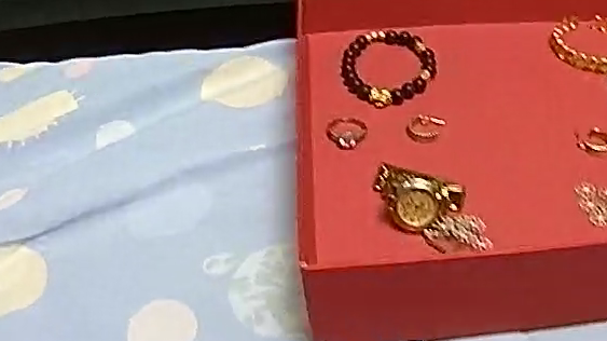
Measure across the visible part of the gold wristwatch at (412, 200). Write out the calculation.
Real size ~ 3.4 cm
Endpoints: (374, 188), (450, 213)
Size in the image = sqrt((450 - 374)**2 + (213 - 188)**2) = 80 px
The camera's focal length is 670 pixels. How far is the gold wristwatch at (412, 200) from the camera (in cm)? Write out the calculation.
Distance from the camera = focal length * real size / size in the image = 670 * 3.4 / 80 = 28.5 cm
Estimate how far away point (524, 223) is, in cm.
29.1
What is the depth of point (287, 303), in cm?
26.3
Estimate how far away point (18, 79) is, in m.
0.401
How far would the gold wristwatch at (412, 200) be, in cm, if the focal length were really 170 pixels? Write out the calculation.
Distance from the camera = focal length * real size / size in the image = 170 * 3.4 / 80 = 7.2 cm
